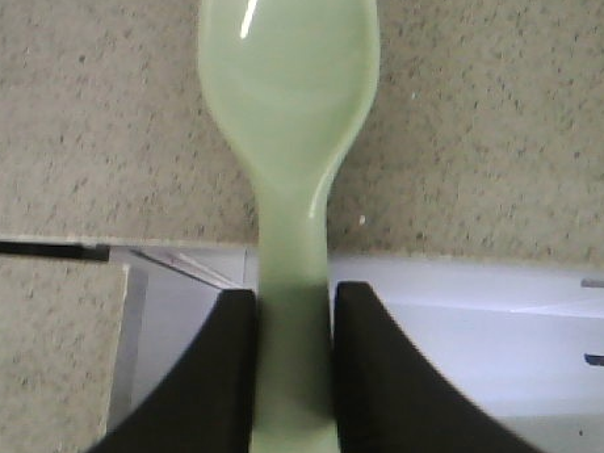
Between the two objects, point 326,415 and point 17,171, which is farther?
point 17,171

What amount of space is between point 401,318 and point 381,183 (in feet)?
2.613

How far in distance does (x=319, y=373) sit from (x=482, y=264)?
0.237 m

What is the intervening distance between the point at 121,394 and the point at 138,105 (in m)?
0.152

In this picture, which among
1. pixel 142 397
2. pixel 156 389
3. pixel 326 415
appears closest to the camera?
pixel 156 389

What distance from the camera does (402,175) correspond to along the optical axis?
34.4cm

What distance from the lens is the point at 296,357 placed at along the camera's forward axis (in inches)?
4.42

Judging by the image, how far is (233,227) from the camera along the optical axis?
1.120 ft

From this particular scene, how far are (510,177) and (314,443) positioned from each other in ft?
0.860

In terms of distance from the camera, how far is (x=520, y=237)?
0.336 m

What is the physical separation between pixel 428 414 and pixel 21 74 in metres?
0.349

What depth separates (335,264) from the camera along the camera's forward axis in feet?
1.144

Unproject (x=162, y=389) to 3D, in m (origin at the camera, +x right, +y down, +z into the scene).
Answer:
(-0.018, 0.020, 0.084)

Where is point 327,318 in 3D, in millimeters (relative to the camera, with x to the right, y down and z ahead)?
(5, 16, 120)

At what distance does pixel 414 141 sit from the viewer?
0.347 m

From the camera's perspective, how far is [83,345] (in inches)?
12.90

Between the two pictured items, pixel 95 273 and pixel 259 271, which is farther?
pixel 95 273

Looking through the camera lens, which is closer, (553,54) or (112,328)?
(112,328)

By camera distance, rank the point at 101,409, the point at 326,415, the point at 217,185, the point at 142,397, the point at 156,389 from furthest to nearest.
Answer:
the point at 142,397 → the point at 217,185 → the point at 101,409 → the point at 326,415 → the point at 156,389

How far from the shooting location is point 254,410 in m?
0.112

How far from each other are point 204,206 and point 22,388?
0.405 ft

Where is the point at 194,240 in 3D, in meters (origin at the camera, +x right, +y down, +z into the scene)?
(-0.056, 0.007, 0.341)

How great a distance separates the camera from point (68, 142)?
353mm
